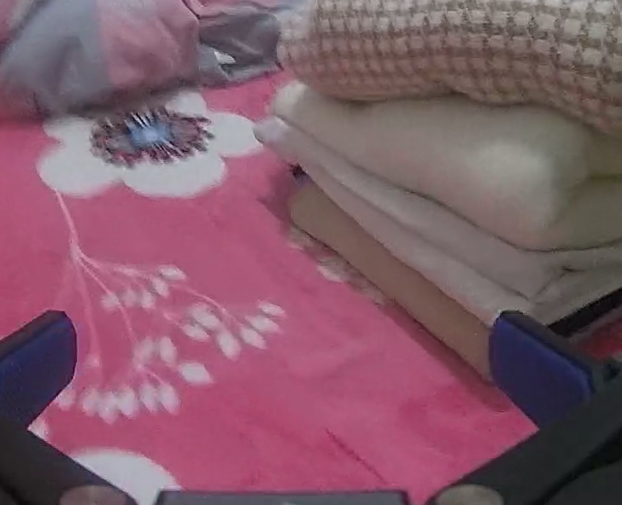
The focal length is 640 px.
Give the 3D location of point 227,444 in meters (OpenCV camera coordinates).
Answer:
(-0.044, 0.105, 0.337)

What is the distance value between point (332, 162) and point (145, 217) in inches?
7.10

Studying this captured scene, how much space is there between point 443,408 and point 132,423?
0.175 meters

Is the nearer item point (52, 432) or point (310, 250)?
point (52, 432)

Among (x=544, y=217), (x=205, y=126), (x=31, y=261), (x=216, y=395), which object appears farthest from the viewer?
(x=205, y=126)

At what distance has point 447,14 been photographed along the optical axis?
316 mm

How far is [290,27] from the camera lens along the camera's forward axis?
42.1 centimetres

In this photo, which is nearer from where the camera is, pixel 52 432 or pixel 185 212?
pixel 52 432

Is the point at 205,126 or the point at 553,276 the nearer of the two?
the point at 553,276

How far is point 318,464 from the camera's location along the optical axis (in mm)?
326

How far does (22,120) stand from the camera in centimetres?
65.2

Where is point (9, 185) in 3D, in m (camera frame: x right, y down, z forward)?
(-0.285, -0.058, 0.559)

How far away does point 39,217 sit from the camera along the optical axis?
1.712 feet

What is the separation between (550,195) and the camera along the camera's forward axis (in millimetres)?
296

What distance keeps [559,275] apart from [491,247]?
0.129ft

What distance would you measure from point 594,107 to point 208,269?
11.61 inches

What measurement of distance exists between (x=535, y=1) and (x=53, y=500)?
0.294 metres

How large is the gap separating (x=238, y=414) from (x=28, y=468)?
0.966ft

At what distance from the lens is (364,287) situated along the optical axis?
439mm

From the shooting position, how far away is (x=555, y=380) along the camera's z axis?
0.365 ft

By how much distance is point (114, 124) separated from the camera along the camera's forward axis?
0.656 metres

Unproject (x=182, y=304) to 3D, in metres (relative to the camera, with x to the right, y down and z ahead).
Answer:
(-0.088, 0.036, 0.435)

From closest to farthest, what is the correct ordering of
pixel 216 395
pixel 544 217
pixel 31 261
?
pixel 544 217 < pixel 216 395 < pixel 31 261
